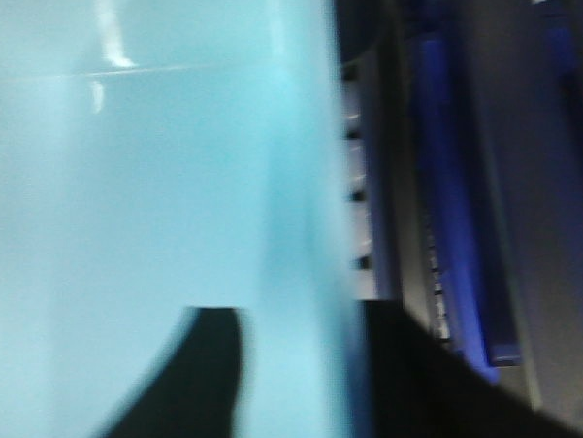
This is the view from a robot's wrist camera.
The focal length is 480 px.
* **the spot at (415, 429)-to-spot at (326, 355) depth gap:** 150 millimeters
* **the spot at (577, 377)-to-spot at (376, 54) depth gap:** 58 millimeters
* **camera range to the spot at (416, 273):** 237 millimeters
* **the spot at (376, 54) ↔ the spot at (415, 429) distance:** 215 millimeters
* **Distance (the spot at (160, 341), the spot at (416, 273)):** 124 millimeters
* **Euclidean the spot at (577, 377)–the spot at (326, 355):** 100 millimeters
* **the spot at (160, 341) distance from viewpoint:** 214 millimeters
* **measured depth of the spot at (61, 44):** 219 millimeters
